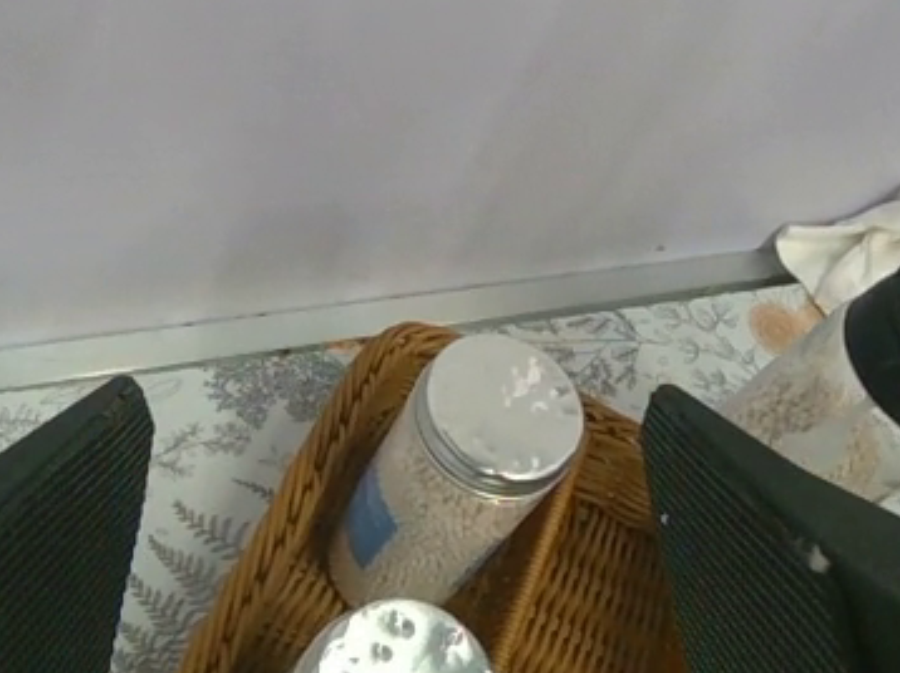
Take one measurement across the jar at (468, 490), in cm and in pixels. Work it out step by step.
Actual size ≈ 5.7 cm
Endpoints: (382, 439), (521, 521)
Apparent size = √((521 - 382)² + (521 - 439)²) = 161 px
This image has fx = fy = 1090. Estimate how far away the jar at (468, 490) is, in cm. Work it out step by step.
Depth = focal length · actual size / apparent size = 1090 · 5.7 / 161 = 38.6 cm
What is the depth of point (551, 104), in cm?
49.8
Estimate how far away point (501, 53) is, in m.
0.455
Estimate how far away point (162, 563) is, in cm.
46.4
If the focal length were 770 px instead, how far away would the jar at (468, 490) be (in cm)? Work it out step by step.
Depth = focal length · actual size / apparent size = 770 · 5.7 / 161 = 27.3 cm
